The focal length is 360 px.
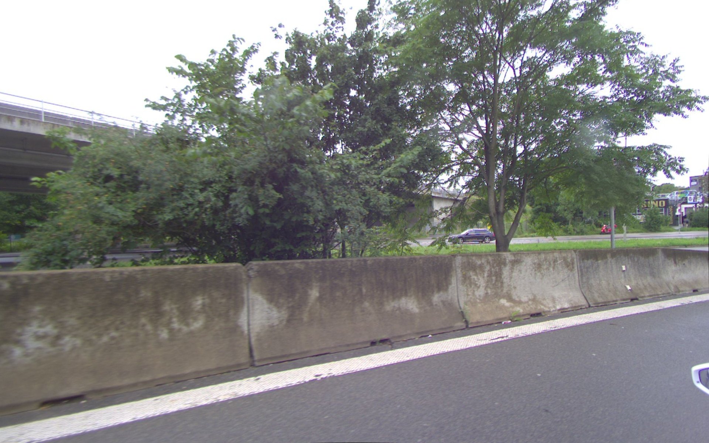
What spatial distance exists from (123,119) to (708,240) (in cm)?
3684

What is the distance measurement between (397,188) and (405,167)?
2.12m

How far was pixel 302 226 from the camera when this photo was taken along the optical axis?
21.0 ft

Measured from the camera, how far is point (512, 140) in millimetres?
11255

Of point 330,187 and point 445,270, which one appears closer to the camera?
point 445,270

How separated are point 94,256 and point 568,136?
1082cm

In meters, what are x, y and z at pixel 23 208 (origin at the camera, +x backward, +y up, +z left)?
(-65.14, 2.70, 59.89)

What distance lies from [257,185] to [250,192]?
209mm

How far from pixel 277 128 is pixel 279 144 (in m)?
0.28

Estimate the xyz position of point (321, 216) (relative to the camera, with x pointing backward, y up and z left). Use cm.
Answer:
(-584, 12, 57)

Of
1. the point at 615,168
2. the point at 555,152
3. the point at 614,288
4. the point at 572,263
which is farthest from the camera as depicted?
the point at 555,152

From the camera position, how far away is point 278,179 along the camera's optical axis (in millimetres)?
6030

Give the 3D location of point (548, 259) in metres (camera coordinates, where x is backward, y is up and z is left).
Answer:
(-6.43, -0.60, -3.40)

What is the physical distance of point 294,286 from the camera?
158 inches

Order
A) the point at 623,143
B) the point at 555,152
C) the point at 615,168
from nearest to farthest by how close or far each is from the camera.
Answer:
1. the point at 615,168
2. the point at 555,152
3. the point at 623,143

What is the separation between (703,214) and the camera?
1905 inches

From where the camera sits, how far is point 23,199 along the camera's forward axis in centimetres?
6495

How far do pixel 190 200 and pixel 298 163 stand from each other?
1.78 m

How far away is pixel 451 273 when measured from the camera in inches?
207

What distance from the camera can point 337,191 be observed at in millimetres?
6623

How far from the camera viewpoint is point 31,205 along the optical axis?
65558 mm

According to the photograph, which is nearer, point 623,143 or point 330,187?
point 330,187

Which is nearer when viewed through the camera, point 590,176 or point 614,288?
point 614,288
